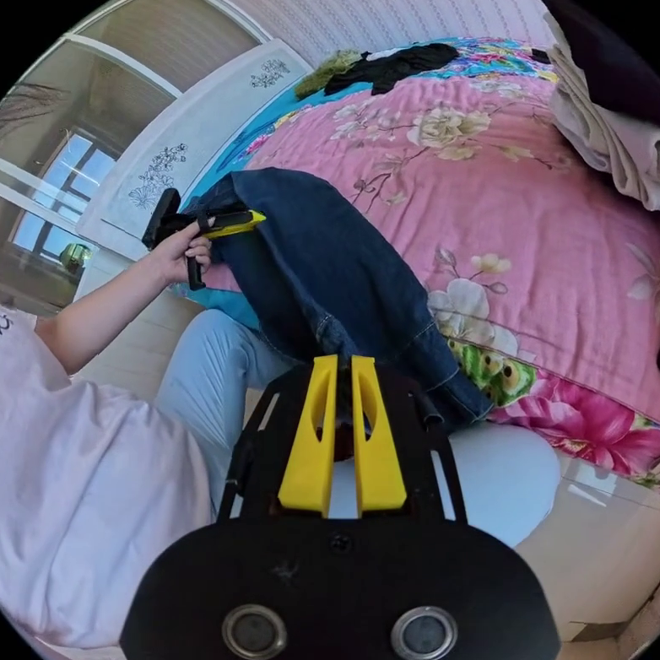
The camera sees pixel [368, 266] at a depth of 31 centimeters.
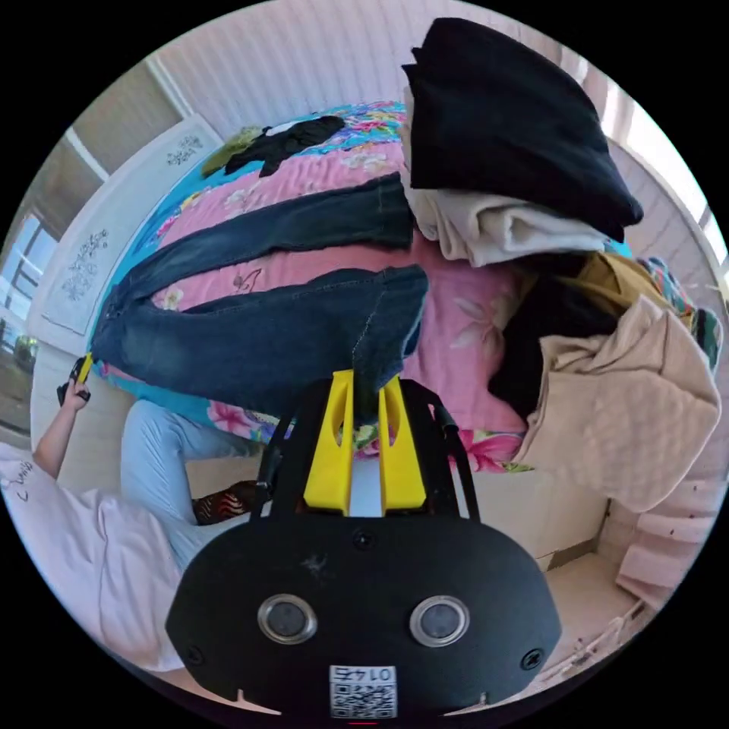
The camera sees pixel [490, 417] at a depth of 29 centimeters.
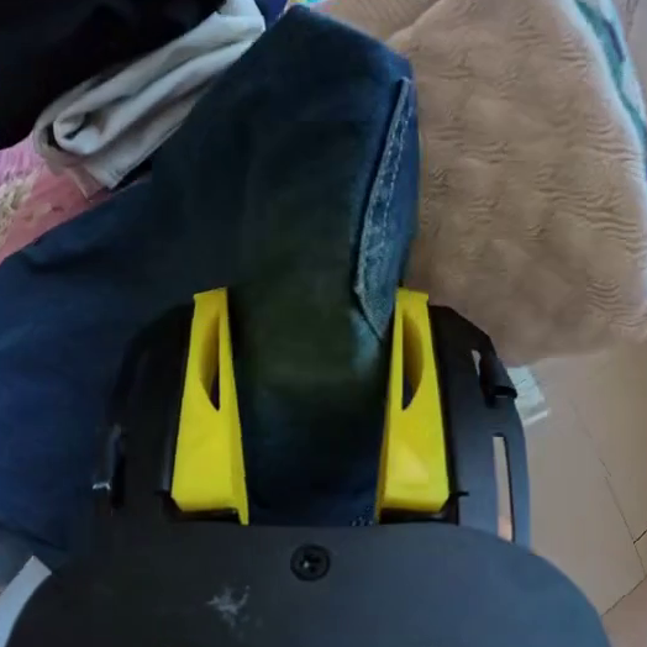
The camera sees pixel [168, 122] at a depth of 33 centimeters.
